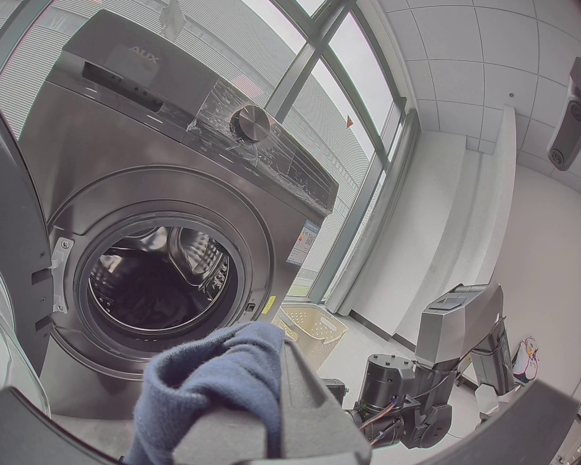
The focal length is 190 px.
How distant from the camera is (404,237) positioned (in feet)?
7.298

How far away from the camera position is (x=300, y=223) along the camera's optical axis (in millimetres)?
433

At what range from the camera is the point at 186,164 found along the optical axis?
0.783ft

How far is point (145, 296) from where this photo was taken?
15.49 inches

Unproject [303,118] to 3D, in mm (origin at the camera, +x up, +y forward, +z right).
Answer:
(821, 1268, 106)

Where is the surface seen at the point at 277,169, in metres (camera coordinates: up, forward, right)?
(0.112, 0.332, -0.023)

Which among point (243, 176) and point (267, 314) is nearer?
point (243, 176)

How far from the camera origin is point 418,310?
6.819 feet

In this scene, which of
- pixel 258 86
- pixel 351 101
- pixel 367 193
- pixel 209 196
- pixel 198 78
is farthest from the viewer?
pixel 367 193

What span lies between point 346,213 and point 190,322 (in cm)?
204.2

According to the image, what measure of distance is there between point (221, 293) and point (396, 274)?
2311 millimetres

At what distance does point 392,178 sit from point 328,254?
4.056 ft

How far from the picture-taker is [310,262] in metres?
2.016

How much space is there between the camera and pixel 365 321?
88.61 inches

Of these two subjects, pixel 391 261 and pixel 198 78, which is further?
pixel 391 261

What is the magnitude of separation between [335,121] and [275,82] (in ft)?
2.218

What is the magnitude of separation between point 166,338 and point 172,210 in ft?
1.035

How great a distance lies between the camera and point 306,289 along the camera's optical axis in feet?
7.226

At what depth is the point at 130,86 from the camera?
14.8 centimetres

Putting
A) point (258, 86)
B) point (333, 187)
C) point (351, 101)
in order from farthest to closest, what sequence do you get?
1. point (351, 101)
2. point (258, 86)
3. point (333, 187)

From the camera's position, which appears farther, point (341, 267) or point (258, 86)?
point (341, 267)

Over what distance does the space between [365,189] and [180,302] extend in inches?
87.04

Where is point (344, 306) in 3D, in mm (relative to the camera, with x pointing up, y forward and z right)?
(-903, 2245, 674)
